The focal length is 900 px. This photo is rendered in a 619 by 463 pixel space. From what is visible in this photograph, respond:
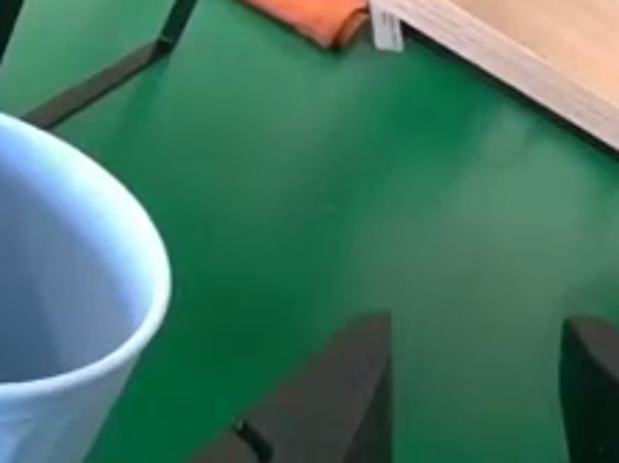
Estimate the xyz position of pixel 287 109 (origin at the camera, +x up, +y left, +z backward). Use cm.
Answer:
(7.8, 1.3, -57.7)

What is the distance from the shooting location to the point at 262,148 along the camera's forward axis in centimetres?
52.9

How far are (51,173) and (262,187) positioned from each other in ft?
1.00

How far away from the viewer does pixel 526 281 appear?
21.18 inches

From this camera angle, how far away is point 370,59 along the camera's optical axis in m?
0.69

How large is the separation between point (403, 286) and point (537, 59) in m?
0.20

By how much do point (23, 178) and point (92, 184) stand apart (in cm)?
1.6

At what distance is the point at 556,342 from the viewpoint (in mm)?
496

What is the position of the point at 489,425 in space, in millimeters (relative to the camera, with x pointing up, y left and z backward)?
(-91, -86, -421)

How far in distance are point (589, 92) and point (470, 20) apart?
1.85 inches

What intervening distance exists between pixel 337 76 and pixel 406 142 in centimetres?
7.5

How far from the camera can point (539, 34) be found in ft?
1.04

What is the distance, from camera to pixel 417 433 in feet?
1.29

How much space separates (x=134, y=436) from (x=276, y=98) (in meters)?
0.30

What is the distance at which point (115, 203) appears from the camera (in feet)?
0.63

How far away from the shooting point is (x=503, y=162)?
653mm

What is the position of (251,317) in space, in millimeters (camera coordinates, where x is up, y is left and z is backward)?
(-39, 25, -415)

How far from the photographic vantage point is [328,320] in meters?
0.43
